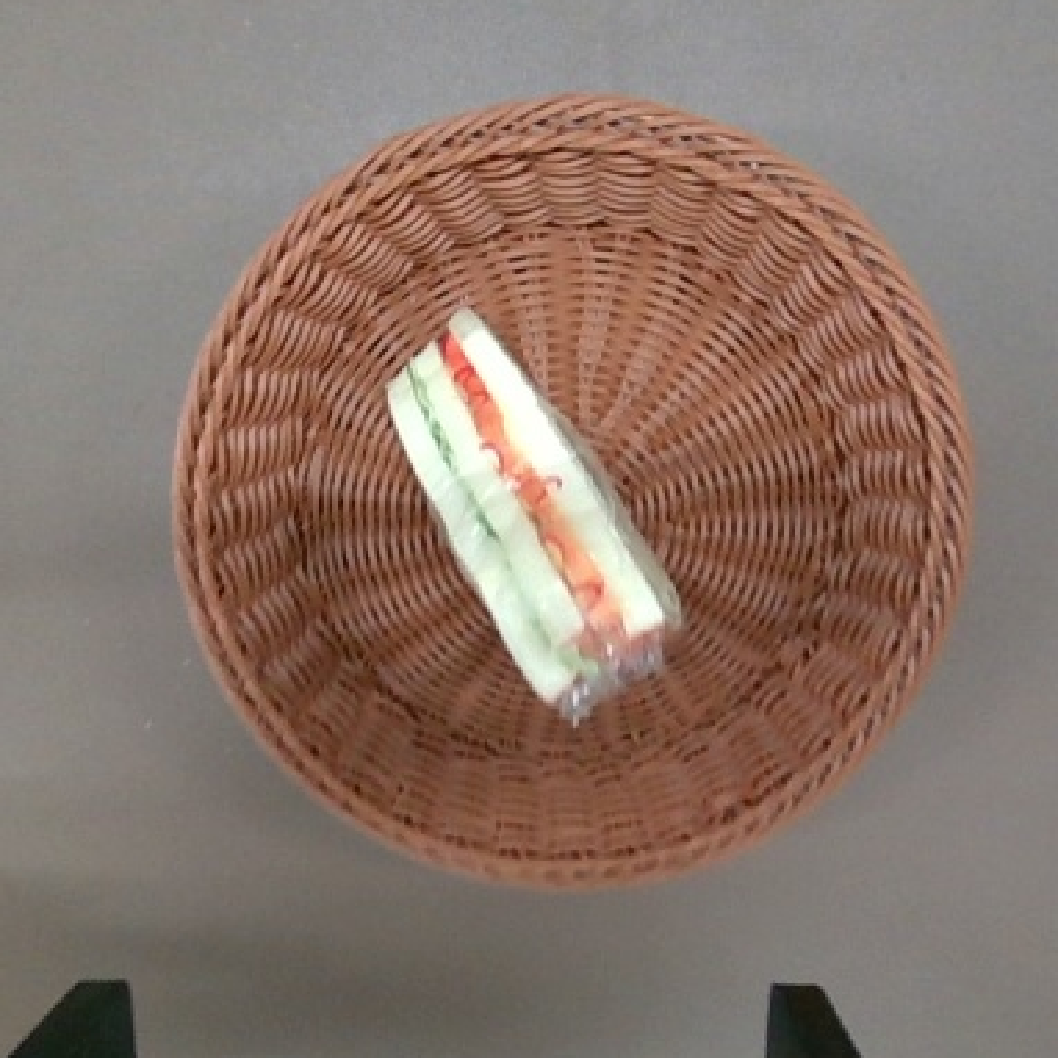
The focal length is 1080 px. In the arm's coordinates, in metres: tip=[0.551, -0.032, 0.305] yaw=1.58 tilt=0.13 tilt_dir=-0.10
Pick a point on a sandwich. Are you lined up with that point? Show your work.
Sandwich: at (533, 516)
Spot straight below the gripper: (504, 654)
Gap right in the picture ≈ 0.008 m
Gap up in the picture ≈ 0.040 m
Picture right, in the arm's axes = (cos(yaw), sin(yaw)) = (cos(1.58), sin(1.58)) = (-0.009, 1.000)
Picture up, in the arm's axes = (-sin(yaw), cos(yaw)) = (-1.000, -0.009)
Move = gap right × picture right + gap up × picture up = 0.008 × (-0.009, 1.000) + 0.040 × (-1.000, -0.009) = (-0.040, 0.008) m
Goal = tip + move = (0.551, -0.032) + (-0.040, 0.008) = (0.511, -0.024) m
Length of the move = √((-0.040)² + 0.008²) = 0.041 m
Lined up (within 0.02 m)? 0.041 ≥ 0.02, so no
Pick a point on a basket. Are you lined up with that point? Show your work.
Basket: at (810, 364)
Spot straight below the gripper: (504, 654)
Gap right in the picture ≈ 0.116 m
Gap up in the picture ≈ 0.084 m
Picture right, in the arm's axes = (cos(yaw), sin(yaw)) = (cos(1.58), sin(1.58)) = (-0.009, 1.000)
Picture up, in the arm's axes = (-sin(yaw), cos(yaw)) = (-1.000, -0.009)
Move = gap right × picture right + gap up × picture up = 0.116 × (-0.009, 1.000) + 0.084 × (-1.000, -0.009) = (-0.085, 0.115) m
Goal = tip + move = (0.551, -0.032) + (-0.085, 0.115) = (0.466, 0.083) m
Length of the move = √((-0.085)² + 0.115²) = 0.143 m
Lined up (within 0.02 m)? 0.143 ≥ 0.02, so no
